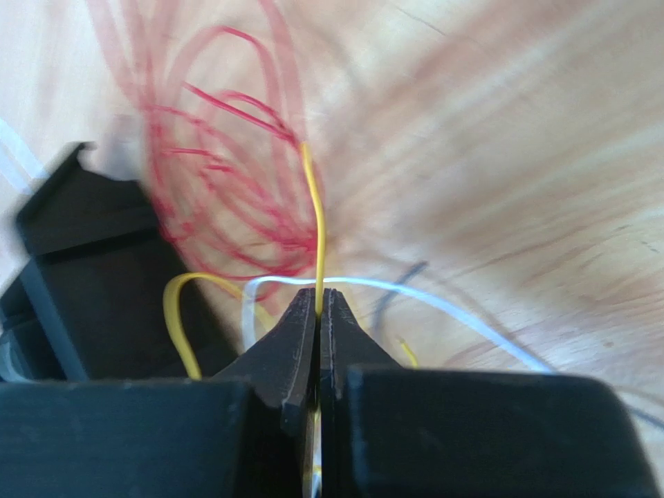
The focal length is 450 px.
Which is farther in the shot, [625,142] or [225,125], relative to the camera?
[225,125]

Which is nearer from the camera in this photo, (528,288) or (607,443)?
(607,443)

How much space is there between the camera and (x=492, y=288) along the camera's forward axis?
0.154m

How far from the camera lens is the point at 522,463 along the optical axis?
0.099ft

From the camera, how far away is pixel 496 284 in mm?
152

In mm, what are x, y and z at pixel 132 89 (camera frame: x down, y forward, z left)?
(-92, 251, 115)

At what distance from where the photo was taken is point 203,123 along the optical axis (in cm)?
22.1

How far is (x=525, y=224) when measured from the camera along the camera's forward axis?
0.141 m

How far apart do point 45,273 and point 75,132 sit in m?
0.149

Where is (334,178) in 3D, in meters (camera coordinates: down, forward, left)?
(-0.028, 0.181, -0.001)

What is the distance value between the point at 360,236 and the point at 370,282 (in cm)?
2.0

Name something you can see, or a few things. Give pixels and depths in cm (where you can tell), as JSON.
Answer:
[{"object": "yellow cable", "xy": [321, 234]}, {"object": "red coil", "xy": [223, 197], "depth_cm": 22.9}]

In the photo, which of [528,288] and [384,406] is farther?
[528,288]

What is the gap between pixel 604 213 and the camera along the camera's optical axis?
126 millimetres

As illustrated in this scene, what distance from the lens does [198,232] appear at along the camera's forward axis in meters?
0.252

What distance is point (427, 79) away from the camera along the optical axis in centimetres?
14.6

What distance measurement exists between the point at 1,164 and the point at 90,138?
0.683 ft

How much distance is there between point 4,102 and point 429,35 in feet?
1.313
